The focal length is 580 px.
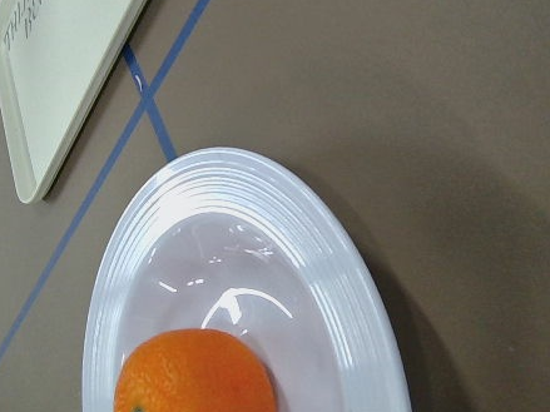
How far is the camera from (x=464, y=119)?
20.7 centimetres

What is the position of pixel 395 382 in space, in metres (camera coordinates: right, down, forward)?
(0.036, 0.053, 0.180)

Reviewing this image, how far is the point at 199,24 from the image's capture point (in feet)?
1.098

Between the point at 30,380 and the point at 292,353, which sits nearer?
the point at 292,353

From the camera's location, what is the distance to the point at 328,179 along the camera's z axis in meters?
0.251

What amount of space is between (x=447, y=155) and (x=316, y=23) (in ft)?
0.310

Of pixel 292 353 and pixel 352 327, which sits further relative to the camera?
pixel 292 353

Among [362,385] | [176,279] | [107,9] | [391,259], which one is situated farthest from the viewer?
[107,9]

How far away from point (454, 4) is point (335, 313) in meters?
0.119

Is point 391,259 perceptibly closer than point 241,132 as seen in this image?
Yes

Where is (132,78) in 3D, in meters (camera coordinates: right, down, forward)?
(-0.098, -0.088, 0.392)

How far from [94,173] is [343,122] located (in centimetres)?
24.1

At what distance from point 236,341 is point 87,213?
21.7cm

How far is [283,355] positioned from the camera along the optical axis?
247 millimetres

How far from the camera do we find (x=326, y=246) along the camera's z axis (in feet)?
0.666

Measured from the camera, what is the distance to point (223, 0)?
0.318 metres

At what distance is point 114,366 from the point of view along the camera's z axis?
31.3 centimetres

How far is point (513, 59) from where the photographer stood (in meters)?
0.196

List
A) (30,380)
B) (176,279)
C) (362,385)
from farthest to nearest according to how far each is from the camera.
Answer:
(30,380), (176,279), (362,385)

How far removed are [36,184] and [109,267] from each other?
0.736 ft

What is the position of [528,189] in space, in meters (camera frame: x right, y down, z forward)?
(0.080, -0.005, 0.189)

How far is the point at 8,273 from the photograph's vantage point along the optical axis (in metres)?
0.552

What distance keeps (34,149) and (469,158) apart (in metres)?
0.425
